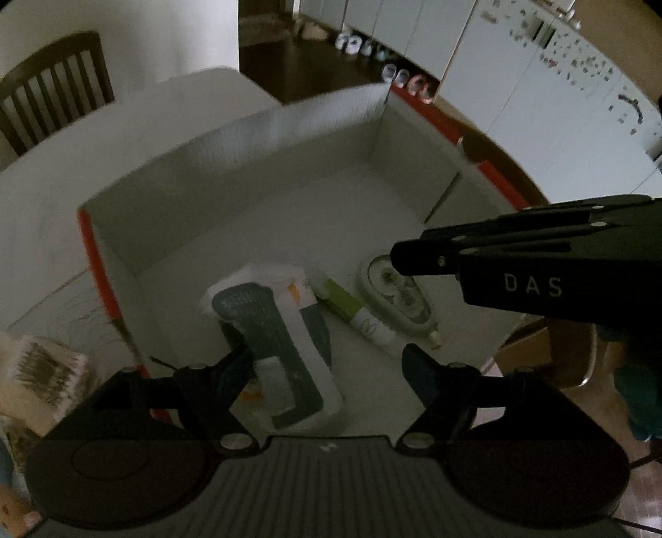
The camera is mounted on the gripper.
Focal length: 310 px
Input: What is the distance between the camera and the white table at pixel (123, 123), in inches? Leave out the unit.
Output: 12.7
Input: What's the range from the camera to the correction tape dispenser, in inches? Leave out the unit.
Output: 10.1
